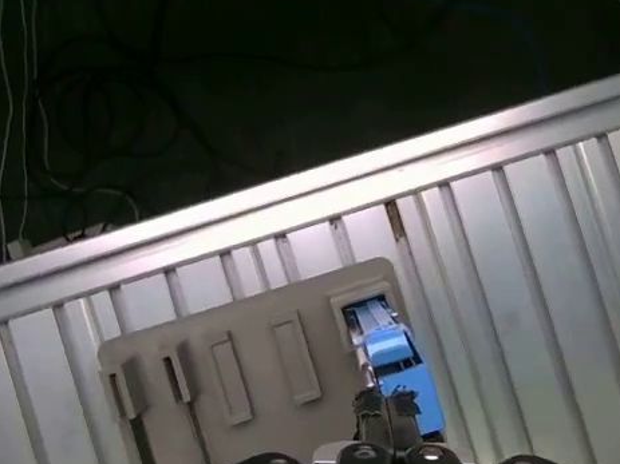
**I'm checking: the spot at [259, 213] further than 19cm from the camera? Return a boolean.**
True

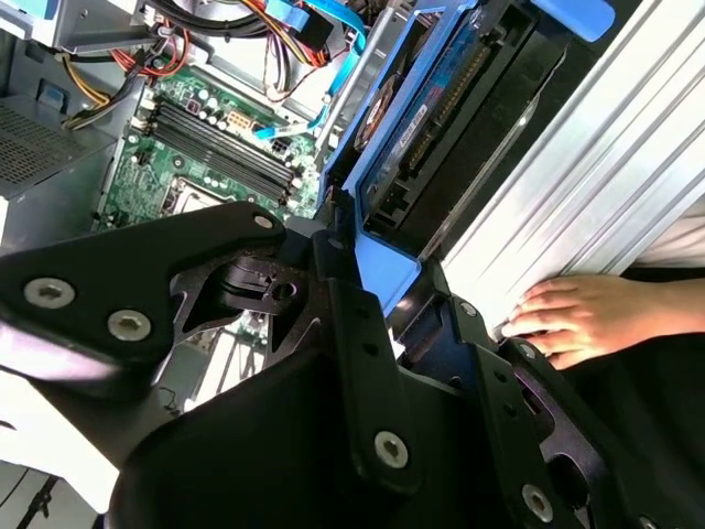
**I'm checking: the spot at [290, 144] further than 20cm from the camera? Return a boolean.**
True

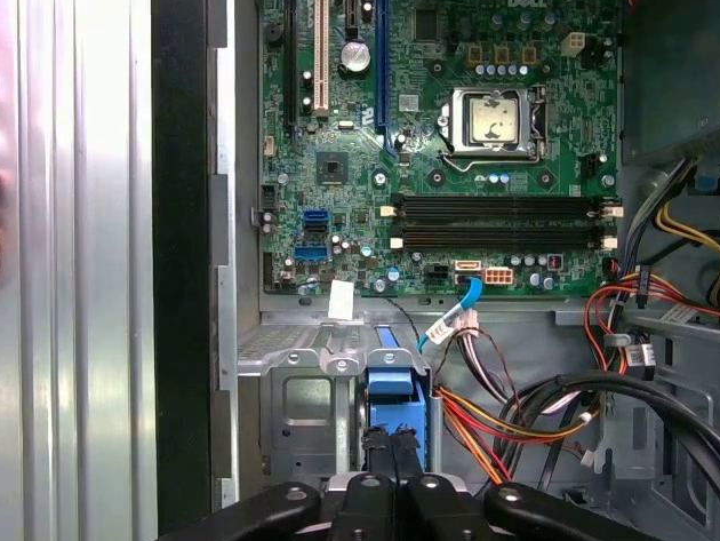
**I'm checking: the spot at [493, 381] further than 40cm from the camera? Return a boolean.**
False

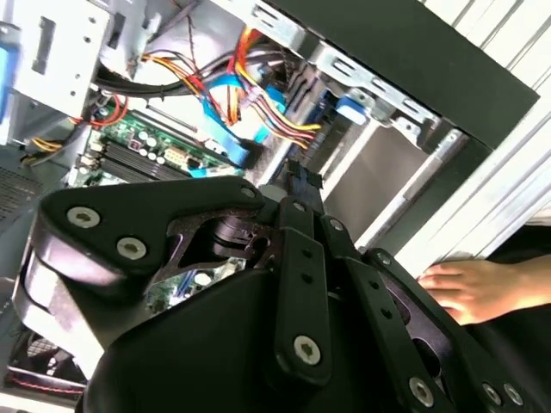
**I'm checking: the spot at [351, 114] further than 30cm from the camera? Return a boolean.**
False

